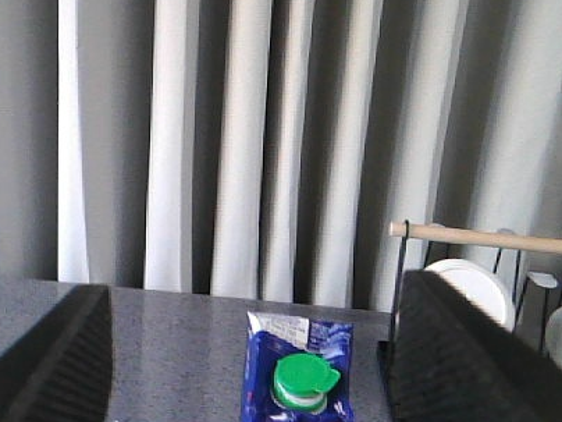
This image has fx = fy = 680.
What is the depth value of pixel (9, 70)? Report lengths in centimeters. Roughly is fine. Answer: 77 centimeters
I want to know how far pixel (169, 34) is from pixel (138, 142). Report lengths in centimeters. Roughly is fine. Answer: 15 centimeters
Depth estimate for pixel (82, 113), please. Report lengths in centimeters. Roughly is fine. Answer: 77 centimeters
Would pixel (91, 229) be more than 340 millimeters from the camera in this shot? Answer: Yes
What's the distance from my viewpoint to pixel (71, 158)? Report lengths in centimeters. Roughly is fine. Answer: 79 centimeters
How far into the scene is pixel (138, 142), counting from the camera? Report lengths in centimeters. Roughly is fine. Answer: 84 centimeters
